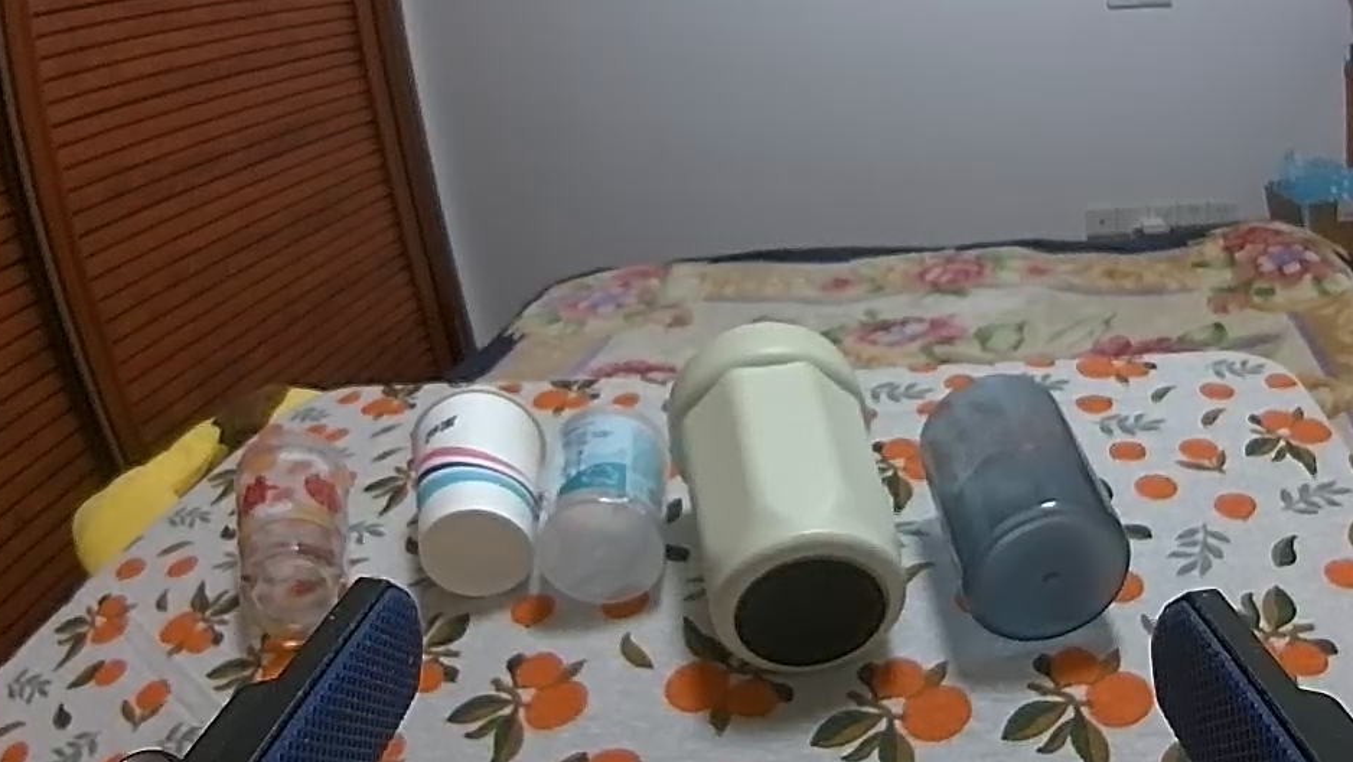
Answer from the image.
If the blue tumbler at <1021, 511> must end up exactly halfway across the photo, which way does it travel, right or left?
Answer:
Left
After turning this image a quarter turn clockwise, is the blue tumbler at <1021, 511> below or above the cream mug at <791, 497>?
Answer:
Below
